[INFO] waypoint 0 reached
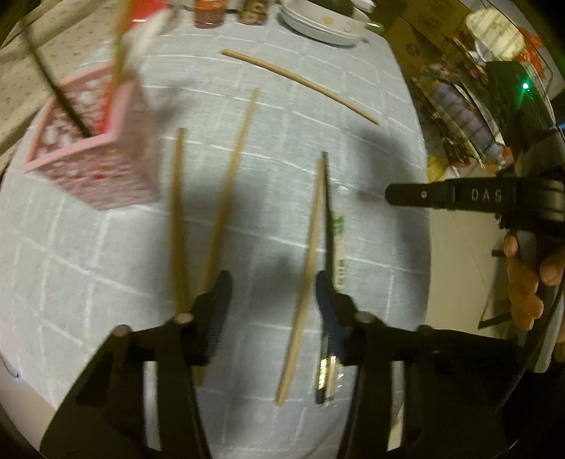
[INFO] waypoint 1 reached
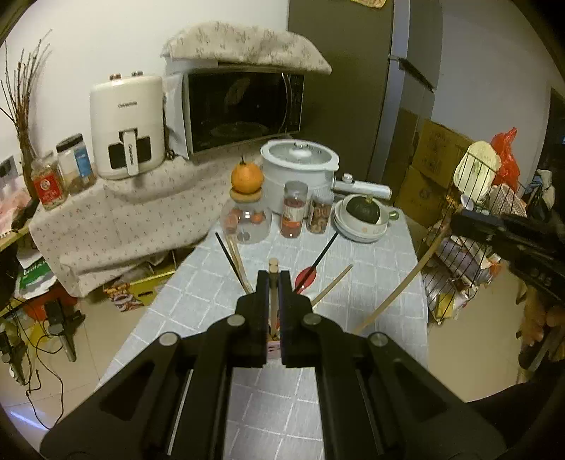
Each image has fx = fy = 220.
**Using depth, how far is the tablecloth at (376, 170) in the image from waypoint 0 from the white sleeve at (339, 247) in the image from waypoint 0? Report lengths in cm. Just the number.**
10.7

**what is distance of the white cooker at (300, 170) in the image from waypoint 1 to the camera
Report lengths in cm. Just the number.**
54.1

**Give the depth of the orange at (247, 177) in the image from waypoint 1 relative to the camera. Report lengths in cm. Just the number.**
48.6

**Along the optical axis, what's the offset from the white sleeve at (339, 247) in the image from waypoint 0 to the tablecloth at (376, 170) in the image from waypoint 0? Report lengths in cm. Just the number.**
3.5

